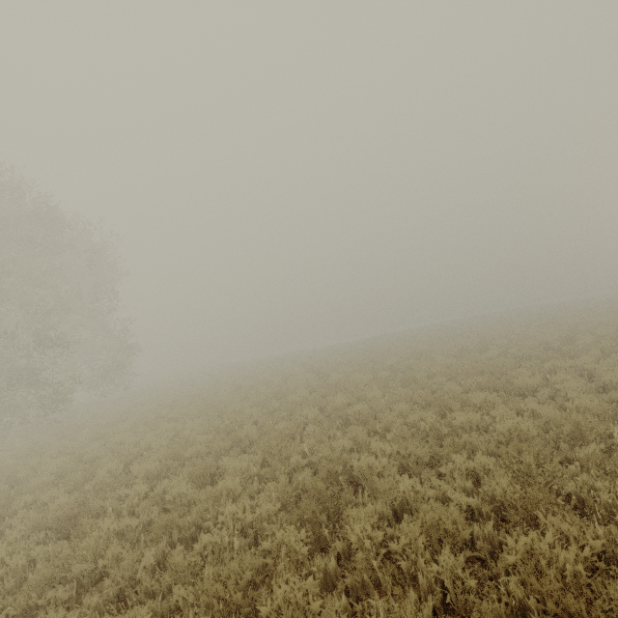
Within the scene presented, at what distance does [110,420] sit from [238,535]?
15.2m

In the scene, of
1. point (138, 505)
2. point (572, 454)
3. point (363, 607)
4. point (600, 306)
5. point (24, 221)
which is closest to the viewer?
point (363, 607)

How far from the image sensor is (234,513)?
5.53 meters

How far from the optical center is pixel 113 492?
7.20m

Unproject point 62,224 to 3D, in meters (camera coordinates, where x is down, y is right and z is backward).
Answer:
(-5.40, -15.77, -19.75)

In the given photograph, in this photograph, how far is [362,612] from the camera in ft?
11.4

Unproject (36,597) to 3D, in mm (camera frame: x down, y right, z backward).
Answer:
(3994, -3780, -4281)

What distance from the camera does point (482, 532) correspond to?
13.0 ft

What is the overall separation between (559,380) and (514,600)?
23.4 ft

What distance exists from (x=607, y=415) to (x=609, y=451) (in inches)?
36.2

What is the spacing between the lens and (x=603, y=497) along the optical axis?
13.2 ft

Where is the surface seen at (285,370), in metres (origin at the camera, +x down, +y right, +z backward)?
(4.92, -1.90, -24.78)

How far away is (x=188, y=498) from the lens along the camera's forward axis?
245 inches

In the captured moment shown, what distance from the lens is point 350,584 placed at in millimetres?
3701

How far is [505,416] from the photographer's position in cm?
684

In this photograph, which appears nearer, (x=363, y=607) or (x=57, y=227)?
(x=363, y=607)

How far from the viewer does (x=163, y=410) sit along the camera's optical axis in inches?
629

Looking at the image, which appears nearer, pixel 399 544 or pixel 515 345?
pixel 399 544

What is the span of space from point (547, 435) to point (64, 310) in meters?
25.0

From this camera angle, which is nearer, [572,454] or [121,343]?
[572,454]

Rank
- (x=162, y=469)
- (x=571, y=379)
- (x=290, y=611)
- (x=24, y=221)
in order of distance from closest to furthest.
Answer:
(x=290, y=611)
(x=162, y=469)
(x=571, y=379)
(x=24, y=221)

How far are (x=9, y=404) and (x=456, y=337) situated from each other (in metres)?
30.0
